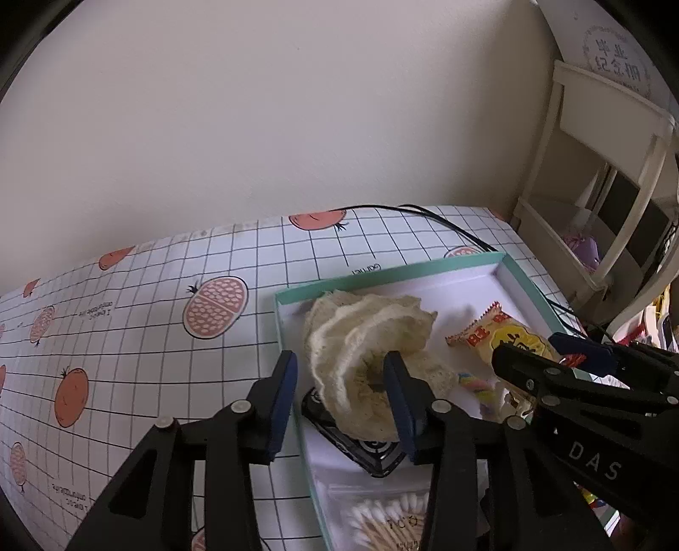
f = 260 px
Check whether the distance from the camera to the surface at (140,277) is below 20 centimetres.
No.
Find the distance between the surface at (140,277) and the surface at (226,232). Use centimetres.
It comes to 11.8 centimetres.
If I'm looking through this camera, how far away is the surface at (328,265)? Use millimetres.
Somewhere near 249 millimetres.
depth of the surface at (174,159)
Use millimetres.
It's 248 millimetres away.
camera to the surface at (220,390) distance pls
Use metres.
I'd estimate 0.166 metres.
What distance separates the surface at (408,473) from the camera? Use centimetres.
It's 12.9 centimetres away.
